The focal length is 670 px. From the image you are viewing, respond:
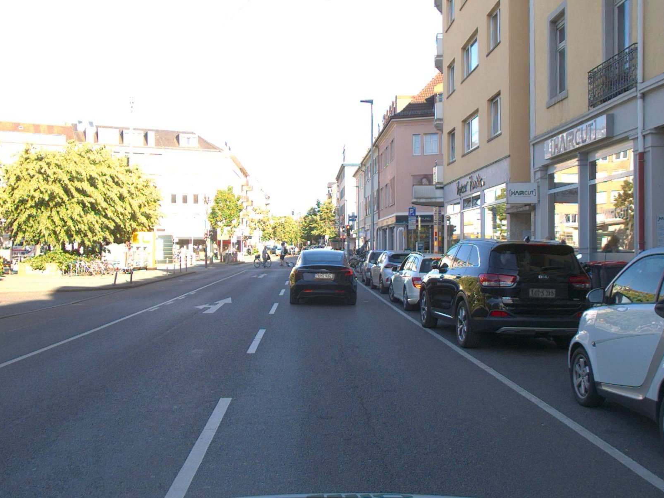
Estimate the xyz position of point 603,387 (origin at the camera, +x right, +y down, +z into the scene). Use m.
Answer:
(2.57, 1.25, 6.37)

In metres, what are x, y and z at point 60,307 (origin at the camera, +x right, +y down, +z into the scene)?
(-8.14, 1.66, 19.99)

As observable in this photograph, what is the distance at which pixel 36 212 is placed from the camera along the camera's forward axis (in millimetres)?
33819

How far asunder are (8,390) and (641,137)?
1244 cm

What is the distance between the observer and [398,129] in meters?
53.0

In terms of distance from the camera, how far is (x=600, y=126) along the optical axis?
15.7m

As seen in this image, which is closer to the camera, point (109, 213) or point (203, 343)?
point (203, 343)

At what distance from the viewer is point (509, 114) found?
76.1 ft

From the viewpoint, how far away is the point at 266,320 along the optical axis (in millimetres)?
14314

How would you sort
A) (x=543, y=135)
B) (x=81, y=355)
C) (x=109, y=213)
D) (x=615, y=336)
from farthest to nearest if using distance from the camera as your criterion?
(x=109, y=213), (x=543, y=135), (x=81, y=355), (x=615, y=336)

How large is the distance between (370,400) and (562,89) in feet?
49.5

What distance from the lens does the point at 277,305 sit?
1782 cm

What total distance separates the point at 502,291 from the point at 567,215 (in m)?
9.92

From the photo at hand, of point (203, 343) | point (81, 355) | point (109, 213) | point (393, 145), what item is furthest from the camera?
point (393, 145)

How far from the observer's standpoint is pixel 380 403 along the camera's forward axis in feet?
22.0

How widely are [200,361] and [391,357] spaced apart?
8.81 ft

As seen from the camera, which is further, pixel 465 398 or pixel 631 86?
pixel 631 86

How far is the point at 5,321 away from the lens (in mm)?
15254

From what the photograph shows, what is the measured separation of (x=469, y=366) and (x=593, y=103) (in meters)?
9.68

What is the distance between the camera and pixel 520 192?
66.2ft

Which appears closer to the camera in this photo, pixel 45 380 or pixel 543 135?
pixel 45 380

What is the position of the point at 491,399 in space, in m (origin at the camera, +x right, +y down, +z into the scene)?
(1.63, 1.46, 6.86)

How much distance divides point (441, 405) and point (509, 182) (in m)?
17.7
